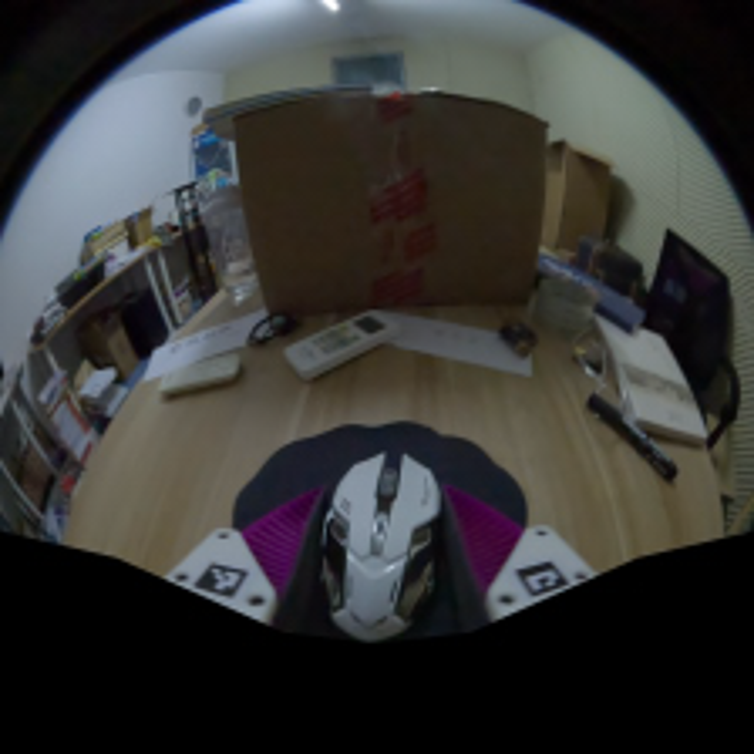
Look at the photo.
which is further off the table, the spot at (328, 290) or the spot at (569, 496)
the spot at (328, 290)
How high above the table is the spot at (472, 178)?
19.3 centimeters
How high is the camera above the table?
20.0 centimeters
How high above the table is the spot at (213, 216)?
17.0 centimeters
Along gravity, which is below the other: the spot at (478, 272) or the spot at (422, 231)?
the spot at (478, 272)
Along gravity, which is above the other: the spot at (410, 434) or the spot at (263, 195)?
the spot at (263, 195)
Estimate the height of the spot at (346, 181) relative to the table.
18.8 centimeters
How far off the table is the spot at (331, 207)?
15.5 centimeters
